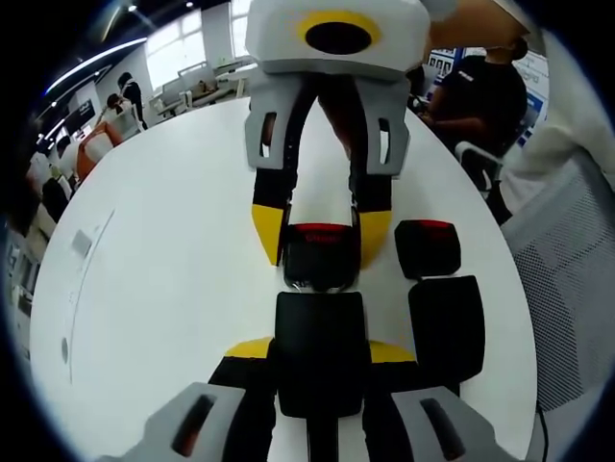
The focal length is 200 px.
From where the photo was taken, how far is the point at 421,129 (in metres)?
0.32

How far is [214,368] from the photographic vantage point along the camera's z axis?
11.1 cm

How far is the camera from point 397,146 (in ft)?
0.34

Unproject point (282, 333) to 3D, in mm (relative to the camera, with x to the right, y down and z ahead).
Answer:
(-18, 46, 98)

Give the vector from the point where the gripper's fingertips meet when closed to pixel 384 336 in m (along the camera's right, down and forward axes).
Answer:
(0.044, 0.005, 0.010)

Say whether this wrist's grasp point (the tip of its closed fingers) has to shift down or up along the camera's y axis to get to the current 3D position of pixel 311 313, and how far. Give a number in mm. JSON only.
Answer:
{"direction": "up", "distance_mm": 23}

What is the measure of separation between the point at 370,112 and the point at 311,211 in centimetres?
10.8

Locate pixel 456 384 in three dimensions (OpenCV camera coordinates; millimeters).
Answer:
(92, 91, 85)

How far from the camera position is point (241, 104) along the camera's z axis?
1.368 feet

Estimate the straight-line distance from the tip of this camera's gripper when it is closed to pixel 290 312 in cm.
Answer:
3.1

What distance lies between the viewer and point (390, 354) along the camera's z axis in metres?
0.08

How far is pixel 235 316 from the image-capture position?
133 mm

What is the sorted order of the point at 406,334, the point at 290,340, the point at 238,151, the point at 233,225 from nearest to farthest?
the point at 290,340
the point at 406,334
the point at 233,225
the point at 238,151

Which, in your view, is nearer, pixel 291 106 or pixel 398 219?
pixel 291 106

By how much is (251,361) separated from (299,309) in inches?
1.50

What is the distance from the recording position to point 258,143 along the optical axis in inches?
4.21

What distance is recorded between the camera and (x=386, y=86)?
0.08 meters

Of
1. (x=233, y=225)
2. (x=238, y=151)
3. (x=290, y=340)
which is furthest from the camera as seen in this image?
(x=238, y=151)

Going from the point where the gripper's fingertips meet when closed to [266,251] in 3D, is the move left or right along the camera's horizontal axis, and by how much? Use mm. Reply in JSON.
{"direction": "left", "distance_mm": 39}

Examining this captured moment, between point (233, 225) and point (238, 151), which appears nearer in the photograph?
point (233, 225)

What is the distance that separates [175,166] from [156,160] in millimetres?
94

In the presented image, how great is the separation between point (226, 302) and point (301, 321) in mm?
71

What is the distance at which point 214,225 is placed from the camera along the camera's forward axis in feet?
0.59

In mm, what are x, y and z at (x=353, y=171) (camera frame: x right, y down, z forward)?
(24, -47, 124)

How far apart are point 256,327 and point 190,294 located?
6.4 centimetres

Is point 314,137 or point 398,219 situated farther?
point 314,137

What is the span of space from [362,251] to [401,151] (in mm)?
71
